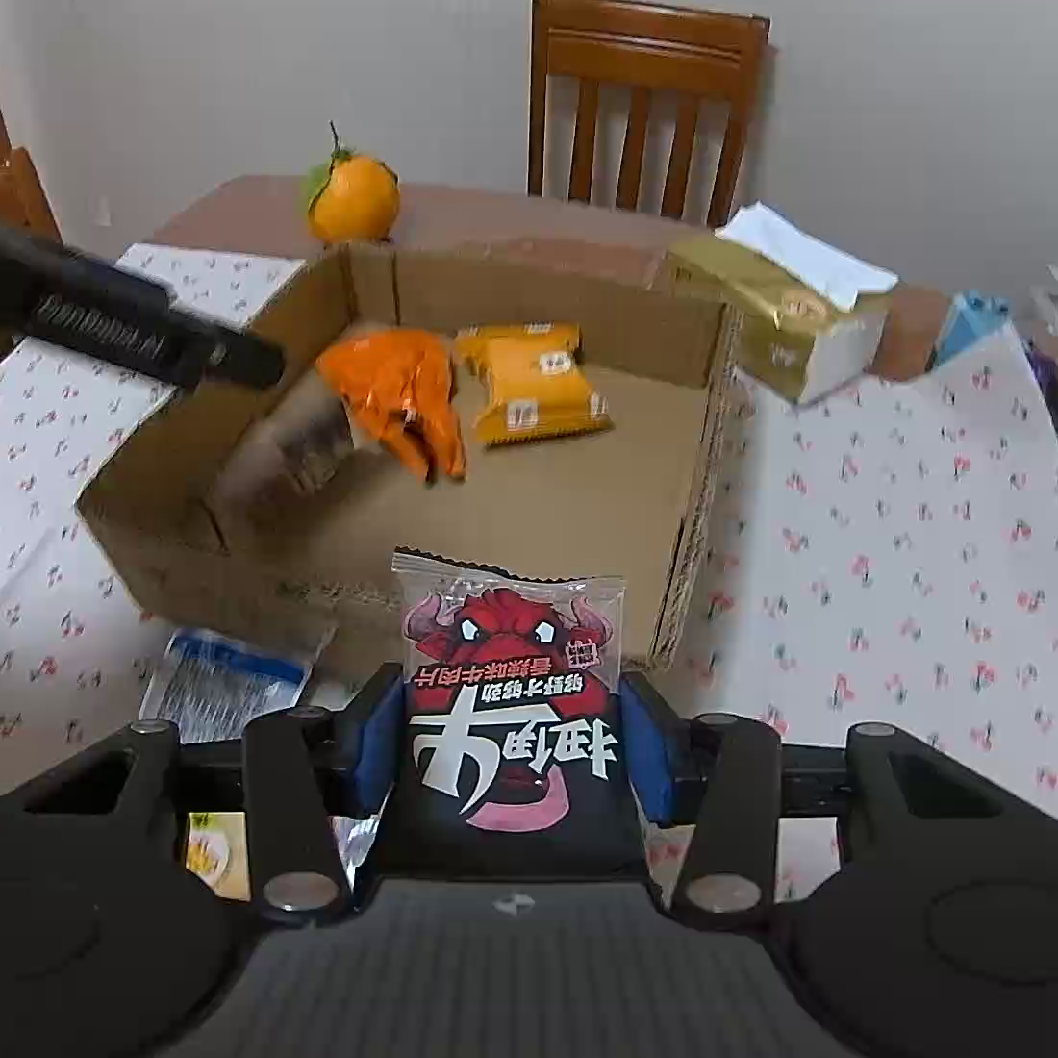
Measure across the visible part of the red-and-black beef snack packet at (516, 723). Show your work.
Physical size ≈ 3.8 cm
Edges: (405, 715), (625, 731)
Size in pixels = √((625 − 405)² + (731 − 715)²) = 221 px
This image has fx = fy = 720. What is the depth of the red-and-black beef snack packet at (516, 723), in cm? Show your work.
Depth = focal length × physical size / size in pixels = 720 × 3.8 / 221 = 12.4 cm
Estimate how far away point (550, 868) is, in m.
0.098
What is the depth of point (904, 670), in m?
0.304
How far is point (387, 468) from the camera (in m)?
0.368
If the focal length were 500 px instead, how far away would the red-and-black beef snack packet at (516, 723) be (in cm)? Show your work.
Depth = focal length × physical size / size in pixels = 500 × 3.8 / 221 = 8.6 cm
